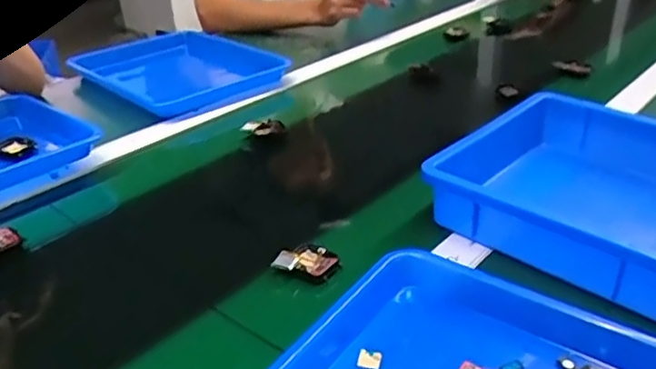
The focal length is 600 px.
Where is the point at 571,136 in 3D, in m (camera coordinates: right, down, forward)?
(0.270, -0.053, 0.665)

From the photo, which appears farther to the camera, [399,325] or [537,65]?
[537,65]

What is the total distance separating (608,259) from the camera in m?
0.440

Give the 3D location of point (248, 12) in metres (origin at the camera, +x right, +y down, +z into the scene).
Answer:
(-0.149, -0.322, 1.119)

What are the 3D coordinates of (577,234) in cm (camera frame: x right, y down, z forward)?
(18.8, 3.7, 45.0)

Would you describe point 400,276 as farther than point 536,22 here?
No

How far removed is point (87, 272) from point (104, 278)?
0.029 metres

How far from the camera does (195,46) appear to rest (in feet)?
3.483

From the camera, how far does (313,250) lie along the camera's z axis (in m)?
0.537

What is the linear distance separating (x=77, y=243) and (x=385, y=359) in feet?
2.240

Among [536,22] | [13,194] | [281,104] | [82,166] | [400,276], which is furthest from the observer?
[536,22]

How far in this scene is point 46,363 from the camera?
0.970 metres

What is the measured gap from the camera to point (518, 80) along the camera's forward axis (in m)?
1.079

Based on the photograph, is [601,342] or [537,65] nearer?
[601,342]

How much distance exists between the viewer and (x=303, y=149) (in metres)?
1.394

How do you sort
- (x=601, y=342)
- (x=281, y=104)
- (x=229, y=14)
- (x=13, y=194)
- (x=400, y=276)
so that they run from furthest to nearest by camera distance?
1. (x=229, y=14)
2. (x=281, y=104)
3. (x=13, y=194)
4. (x=400, y=276)
5. (x=601, y=342)

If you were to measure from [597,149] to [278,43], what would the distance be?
630 mm

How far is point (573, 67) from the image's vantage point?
88.6cm

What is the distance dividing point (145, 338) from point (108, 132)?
1.124 feet

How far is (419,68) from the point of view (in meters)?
0.929

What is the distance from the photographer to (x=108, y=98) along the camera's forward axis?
95.9 centimetres

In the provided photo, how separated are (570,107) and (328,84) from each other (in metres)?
0.562

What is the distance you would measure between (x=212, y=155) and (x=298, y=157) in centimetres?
56.1
